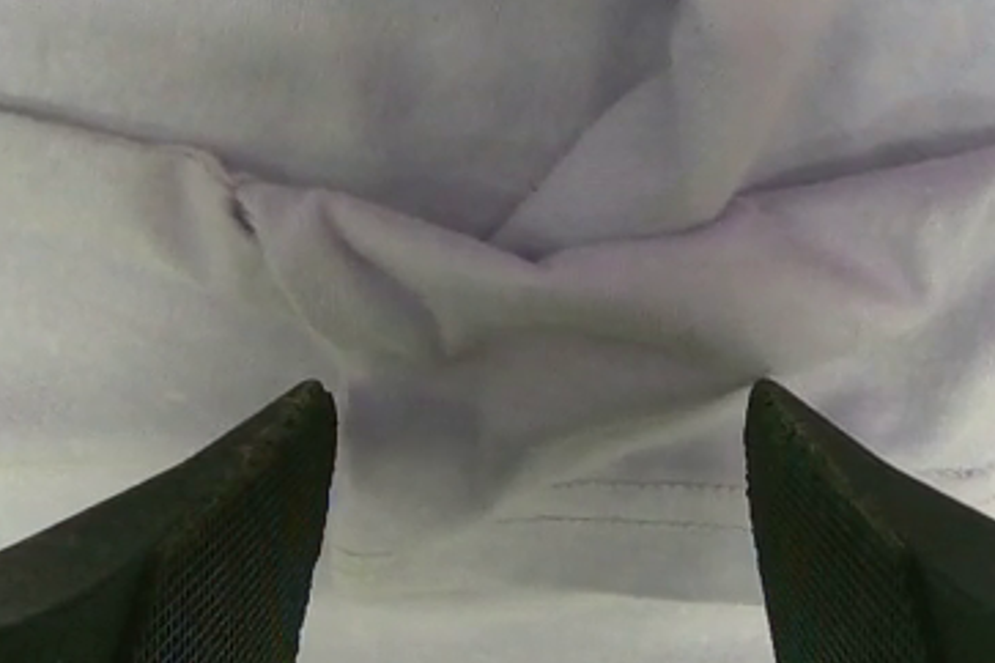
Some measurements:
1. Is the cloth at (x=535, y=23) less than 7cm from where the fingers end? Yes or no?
Yes
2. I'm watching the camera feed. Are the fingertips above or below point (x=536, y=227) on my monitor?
Below
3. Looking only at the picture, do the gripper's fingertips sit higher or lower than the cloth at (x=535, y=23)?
Lower
